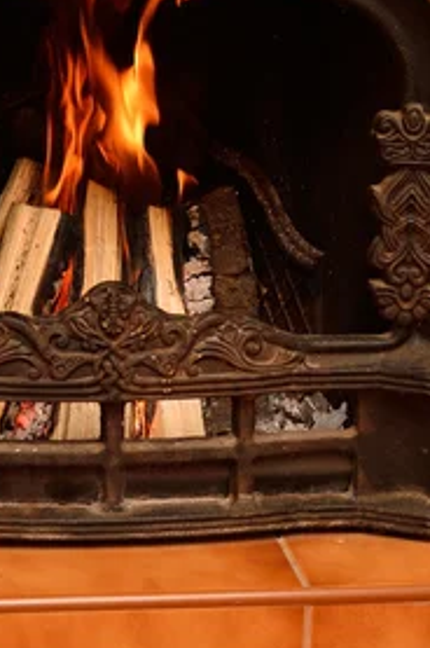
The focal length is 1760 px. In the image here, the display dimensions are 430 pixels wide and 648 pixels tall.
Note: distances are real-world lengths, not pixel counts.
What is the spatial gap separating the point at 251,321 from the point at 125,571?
0.93 feet

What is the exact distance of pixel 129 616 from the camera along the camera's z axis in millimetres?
1678

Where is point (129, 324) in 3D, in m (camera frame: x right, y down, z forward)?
(-0.09, 0.00, 1.75)

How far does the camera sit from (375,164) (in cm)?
184

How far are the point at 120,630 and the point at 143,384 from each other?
0.82 feet

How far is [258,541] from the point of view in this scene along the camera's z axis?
1816mm

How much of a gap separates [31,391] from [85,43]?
0.46 metres

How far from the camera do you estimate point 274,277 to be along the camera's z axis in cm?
207

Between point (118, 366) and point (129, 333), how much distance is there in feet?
0.11

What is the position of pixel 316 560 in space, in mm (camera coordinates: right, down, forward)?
(103, 239, 1775)

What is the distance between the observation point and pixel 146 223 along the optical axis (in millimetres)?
2011

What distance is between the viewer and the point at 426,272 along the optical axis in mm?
1783

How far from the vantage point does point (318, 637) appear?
1705mm

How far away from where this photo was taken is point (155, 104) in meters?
2.07

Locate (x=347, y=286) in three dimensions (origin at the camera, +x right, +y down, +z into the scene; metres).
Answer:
(0.14, -0.04, 1.92)

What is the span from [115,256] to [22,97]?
9.7 inches

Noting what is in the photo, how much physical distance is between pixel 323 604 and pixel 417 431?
23 centimetres

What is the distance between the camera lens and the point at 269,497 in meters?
1.83
